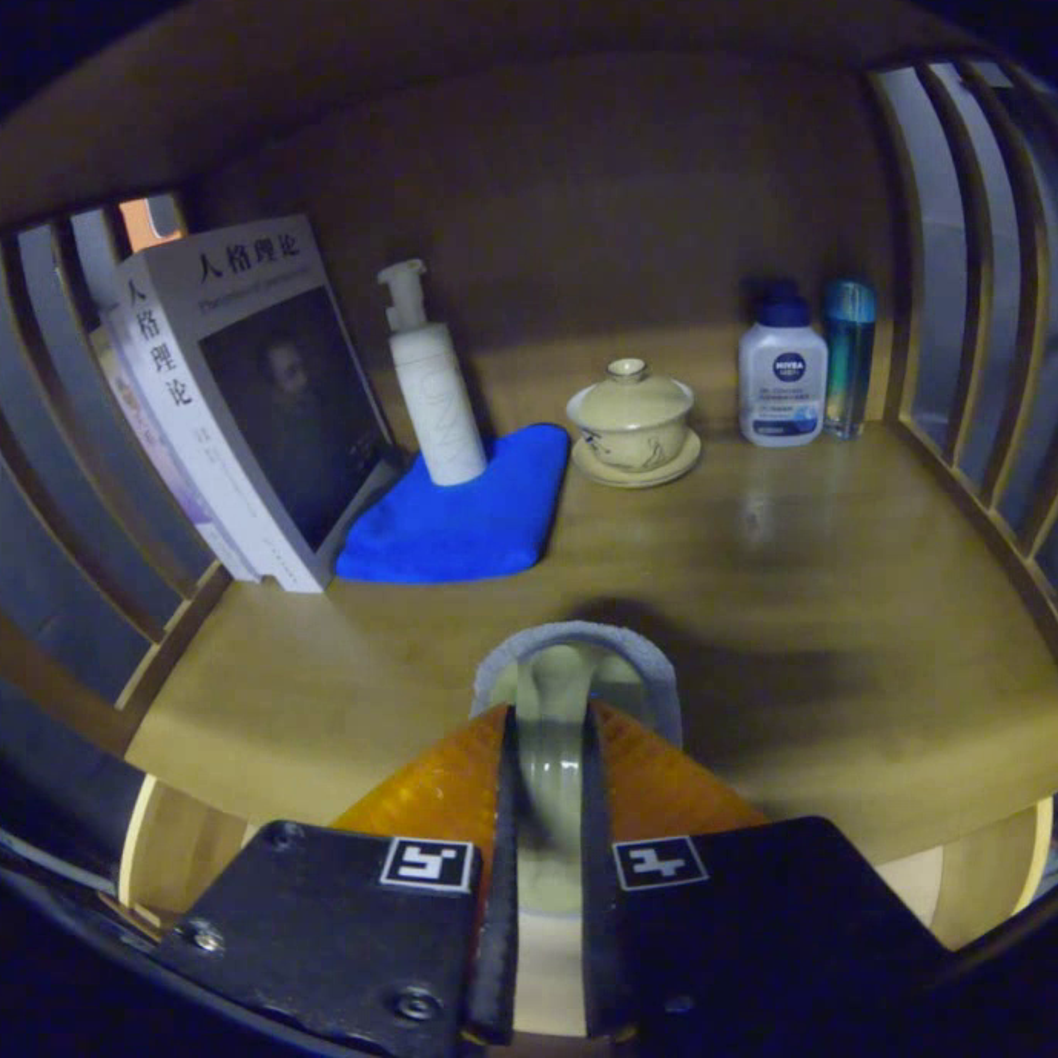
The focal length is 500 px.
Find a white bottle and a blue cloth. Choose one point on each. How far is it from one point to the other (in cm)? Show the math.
White bottle: pixel (783, 353), depth ≈ 28.6 cm
Blue cloth: pixel (443, 533), depth ≈ 30.2 cm
Difference in the image plane ≈ 25.5 cm
Depth difference = 30.2 - 28.6 = 1.6 cm
Total distance = √(difference in the image plane² + depth difference²) = √(25.5² + 1.6²) = 25.6 cm
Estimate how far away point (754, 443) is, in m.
0.35
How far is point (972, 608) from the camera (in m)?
0.20
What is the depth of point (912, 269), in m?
0.23
